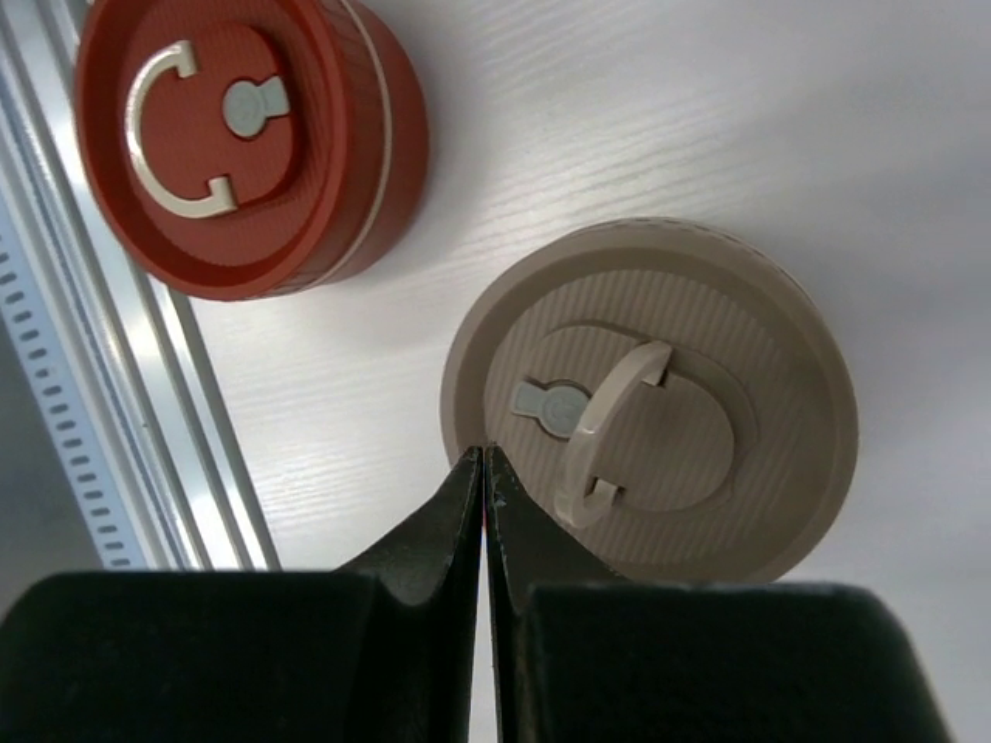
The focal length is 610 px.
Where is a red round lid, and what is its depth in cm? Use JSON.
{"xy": [236, 124], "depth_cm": 19.2}
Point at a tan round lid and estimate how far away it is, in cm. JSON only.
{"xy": [658, 383], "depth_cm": 16.6}
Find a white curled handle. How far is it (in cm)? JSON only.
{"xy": [579, 460], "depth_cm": 14.5}
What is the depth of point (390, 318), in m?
0.261
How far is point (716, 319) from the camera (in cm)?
16.0
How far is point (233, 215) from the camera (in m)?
0.208
